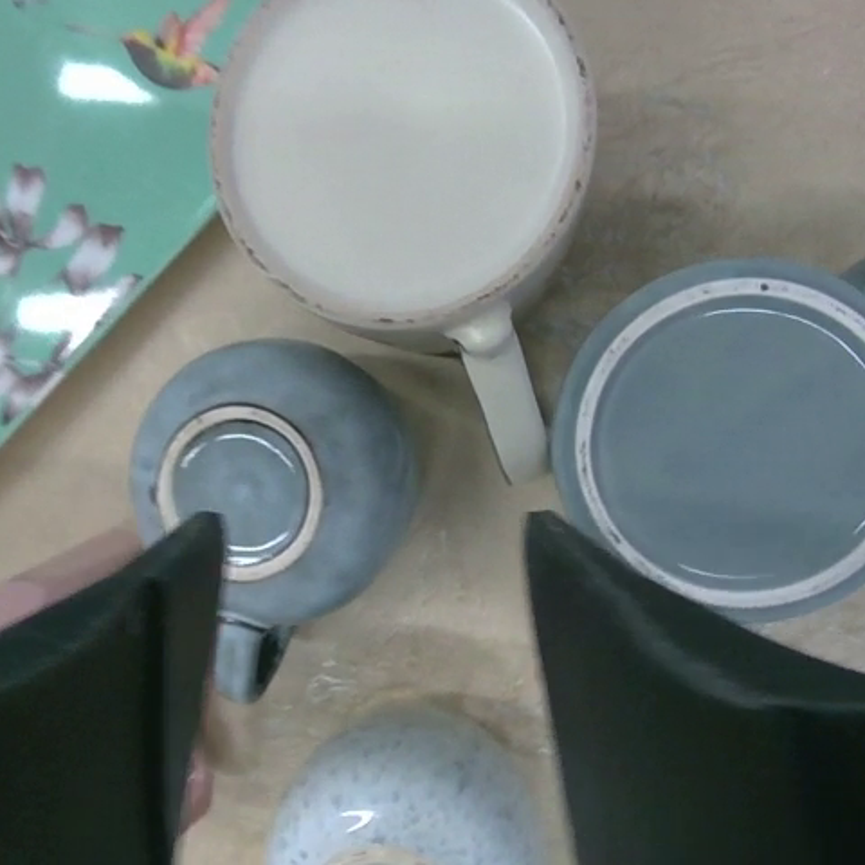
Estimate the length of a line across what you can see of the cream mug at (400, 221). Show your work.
True span: about 9.2 cm
Edges: (219, 194), (566, 247)
Apparent span = sqrt((566 - 219)^2 + (247 - 194)^2) = 351 px
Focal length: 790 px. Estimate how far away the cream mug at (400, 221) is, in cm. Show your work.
Depth = focal length * true span / apparent span = 790 * 9.2 / 351 = 20.7 cm
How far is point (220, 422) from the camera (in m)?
0.235
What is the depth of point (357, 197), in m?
0.201
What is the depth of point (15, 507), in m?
0.346
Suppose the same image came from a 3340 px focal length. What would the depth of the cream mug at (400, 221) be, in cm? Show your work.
Depth = focal length * true span / apparent span = 3340 * 9.2 / 351 = 87.5 cm
